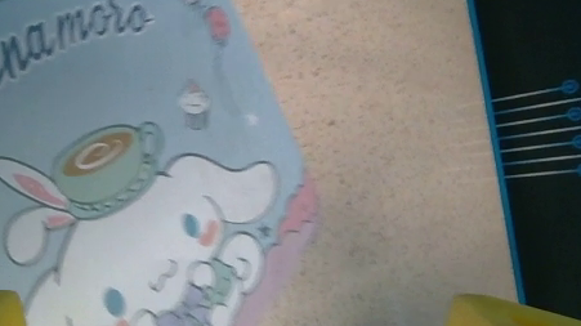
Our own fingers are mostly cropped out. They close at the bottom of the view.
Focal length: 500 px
In the gripper's frame of reference, is the pale-blue tin at (48, 161) up or down from the jaws' axis, and how much? Roughly is fine.
Up by 1 centimeter
how far ahead of the gripper tips is the pale-blue tin at (48, 161) along its axis
Roughly is fine.
4 centimeters
